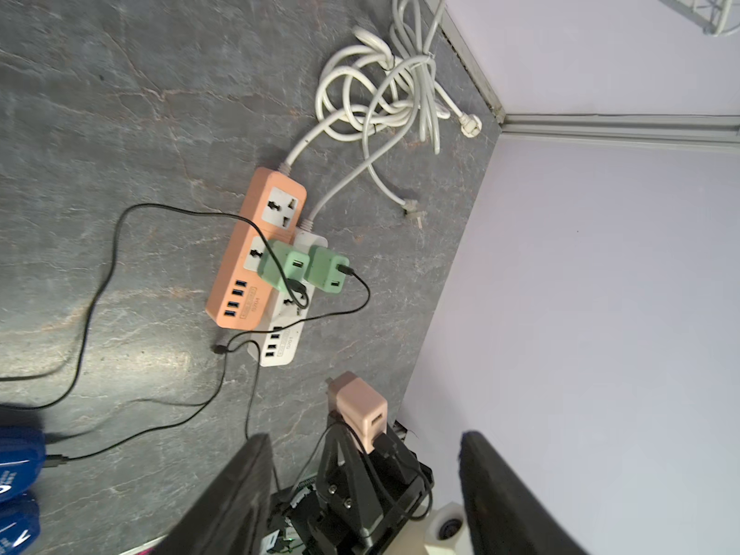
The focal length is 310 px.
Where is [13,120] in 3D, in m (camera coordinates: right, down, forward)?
(-0.237, -0.097, 0.197)

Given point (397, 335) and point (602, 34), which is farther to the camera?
point (397, 335)

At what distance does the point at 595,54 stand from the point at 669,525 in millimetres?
693

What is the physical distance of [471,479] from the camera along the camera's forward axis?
7.7 cm

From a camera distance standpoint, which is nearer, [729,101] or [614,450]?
[729,101]

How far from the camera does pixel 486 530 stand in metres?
0.068

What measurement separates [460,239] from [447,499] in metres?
0.563

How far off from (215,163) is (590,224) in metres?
0.650

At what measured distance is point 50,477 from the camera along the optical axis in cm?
27.5

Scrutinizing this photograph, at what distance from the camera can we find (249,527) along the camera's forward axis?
0.080 metres

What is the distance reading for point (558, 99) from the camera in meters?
0.592

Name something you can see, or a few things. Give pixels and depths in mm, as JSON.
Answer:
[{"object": "pink adapter", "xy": [359, 406], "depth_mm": 232}, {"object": "green adapter", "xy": [285, 266], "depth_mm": 296}]

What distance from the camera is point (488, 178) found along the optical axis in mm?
732

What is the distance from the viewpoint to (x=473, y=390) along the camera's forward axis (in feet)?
2.332

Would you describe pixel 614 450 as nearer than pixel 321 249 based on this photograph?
No

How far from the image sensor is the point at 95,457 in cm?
29.7

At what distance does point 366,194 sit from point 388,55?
0.159m

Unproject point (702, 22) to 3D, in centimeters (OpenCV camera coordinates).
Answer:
(39.2, -28.3, 37.8)
